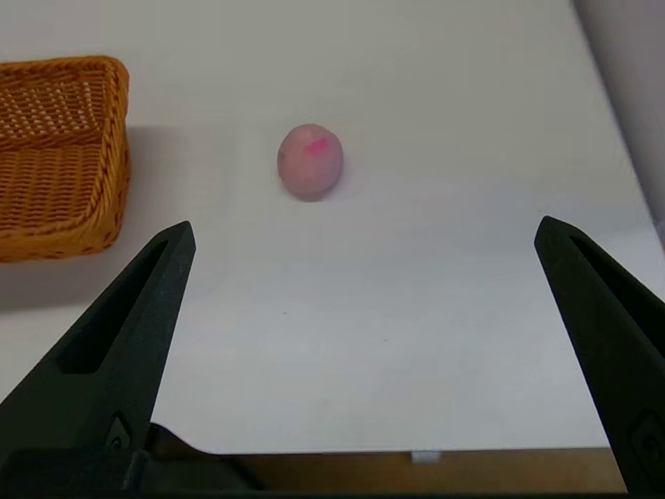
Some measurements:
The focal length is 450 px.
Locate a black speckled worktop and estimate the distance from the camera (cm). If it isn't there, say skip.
skip

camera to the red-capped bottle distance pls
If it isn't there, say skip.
skip

Is the peach more in the foreground than the spot at column 37, row 382? If it isn't there, say skip.
nope

